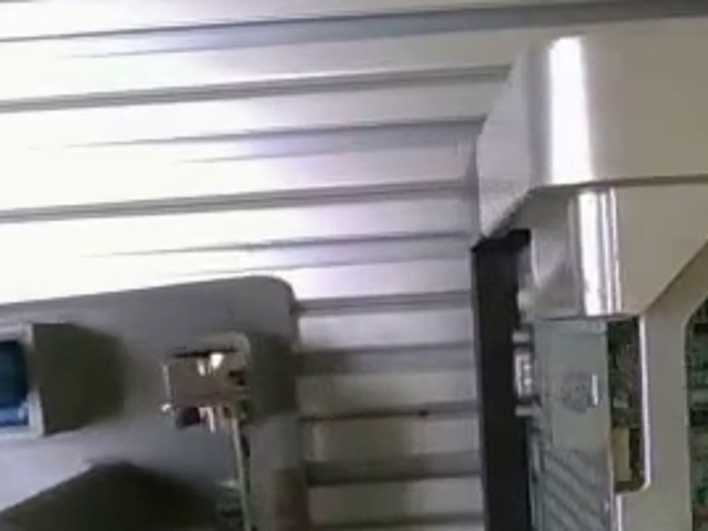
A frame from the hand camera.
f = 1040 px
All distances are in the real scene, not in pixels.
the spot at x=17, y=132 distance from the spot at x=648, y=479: 26.6 cm
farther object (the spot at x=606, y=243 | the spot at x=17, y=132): the spot at x=17, y=132
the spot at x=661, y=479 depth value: 21.8 cm
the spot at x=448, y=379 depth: 37.4 cm
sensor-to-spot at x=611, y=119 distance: 20.9 cm
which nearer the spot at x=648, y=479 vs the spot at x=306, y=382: the spot at x=648, y=479
